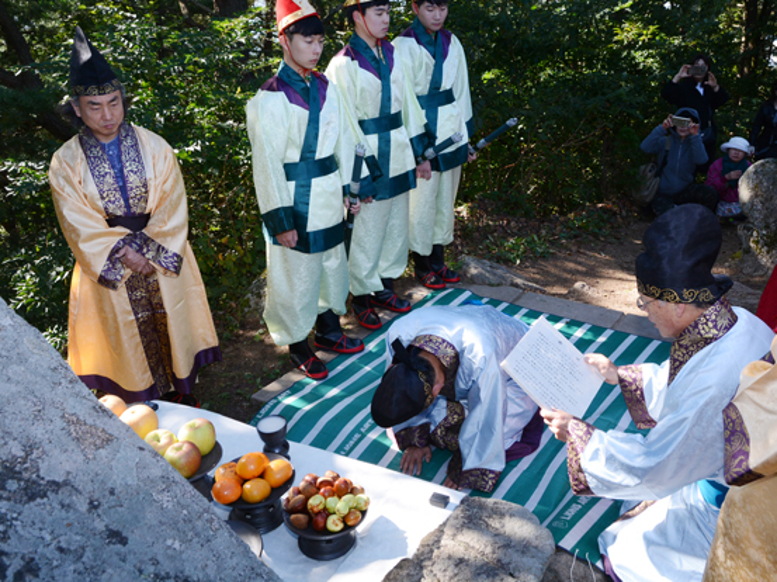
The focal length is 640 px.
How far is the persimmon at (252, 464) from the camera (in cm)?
194.0
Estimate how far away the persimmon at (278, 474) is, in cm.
195.3
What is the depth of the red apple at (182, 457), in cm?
197.6
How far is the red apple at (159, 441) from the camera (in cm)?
205.9
